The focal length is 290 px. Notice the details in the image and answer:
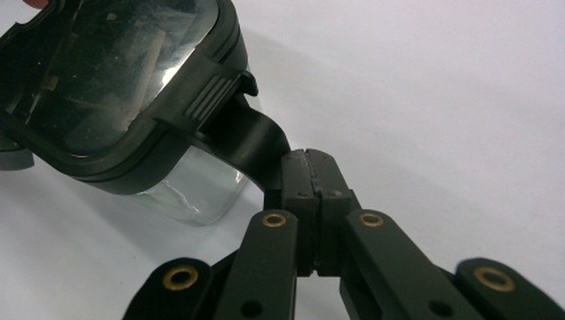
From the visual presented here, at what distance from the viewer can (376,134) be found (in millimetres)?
151

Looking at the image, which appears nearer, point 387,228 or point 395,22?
point 387,228

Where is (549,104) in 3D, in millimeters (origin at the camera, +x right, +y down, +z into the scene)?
(133, -28, 142)

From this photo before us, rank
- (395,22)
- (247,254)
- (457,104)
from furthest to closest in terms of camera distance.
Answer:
(395,22) → (457,104) → (247,254)

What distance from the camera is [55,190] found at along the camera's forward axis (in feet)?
0.554

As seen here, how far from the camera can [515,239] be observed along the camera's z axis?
12.2 cm

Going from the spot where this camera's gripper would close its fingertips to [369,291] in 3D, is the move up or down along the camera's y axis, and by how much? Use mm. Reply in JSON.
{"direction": "down", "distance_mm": 21}

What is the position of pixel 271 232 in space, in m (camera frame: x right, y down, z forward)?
(-0.002, 0.016, 0.066)

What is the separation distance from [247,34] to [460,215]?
163mm

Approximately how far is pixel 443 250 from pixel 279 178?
8.7 centimetres

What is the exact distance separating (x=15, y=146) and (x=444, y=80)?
0.193m

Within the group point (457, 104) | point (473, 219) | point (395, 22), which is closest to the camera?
point (473, 219)

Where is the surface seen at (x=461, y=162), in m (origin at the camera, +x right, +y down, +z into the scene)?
(0.087, 0.001, 0.138)

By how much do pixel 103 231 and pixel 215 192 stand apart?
2.53 inches

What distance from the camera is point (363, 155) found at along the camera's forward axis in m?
0.148

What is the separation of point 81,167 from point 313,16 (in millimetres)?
163

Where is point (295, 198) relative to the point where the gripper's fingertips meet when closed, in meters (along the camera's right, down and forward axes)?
(-0.005, 0.002, -0.035)

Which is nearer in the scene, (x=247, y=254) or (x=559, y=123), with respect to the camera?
(x=247, y=254)

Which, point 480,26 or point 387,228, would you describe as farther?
point 480,26

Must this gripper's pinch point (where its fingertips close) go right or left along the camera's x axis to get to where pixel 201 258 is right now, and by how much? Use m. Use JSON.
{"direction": "left", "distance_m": 0.048}

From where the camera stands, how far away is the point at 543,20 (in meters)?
0.162

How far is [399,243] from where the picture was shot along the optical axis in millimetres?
62

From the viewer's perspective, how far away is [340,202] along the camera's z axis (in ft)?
0.253

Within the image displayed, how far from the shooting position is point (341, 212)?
77 millimetres

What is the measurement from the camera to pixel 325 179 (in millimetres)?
86

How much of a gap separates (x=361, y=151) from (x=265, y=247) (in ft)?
0.332

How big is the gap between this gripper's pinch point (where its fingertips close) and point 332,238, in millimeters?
37
